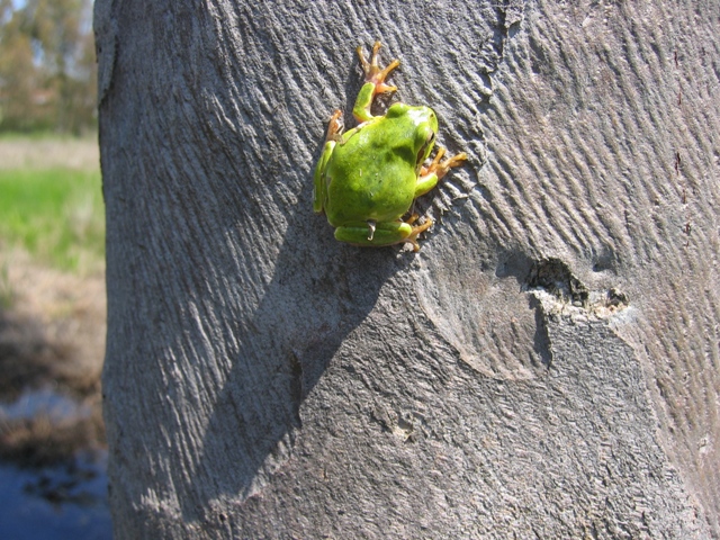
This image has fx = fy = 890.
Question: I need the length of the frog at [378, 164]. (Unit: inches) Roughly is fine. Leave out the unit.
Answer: 2

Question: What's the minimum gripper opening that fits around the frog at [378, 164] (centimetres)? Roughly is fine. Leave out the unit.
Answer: 3

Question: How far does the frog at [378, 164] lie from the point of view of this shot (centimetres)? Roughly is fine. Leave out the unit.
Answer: 20

